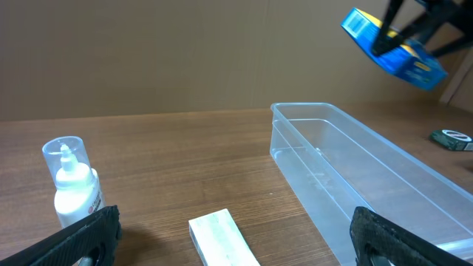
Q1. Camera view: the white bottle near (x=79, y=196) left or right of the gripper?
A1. left

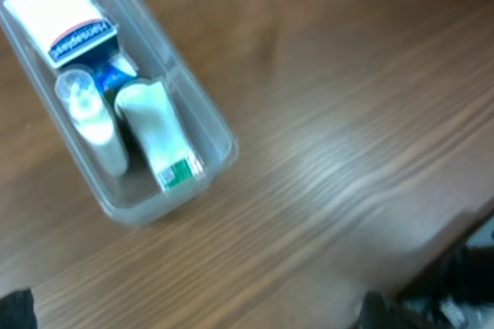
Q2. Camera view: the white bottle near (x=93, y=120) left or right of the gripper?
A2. left

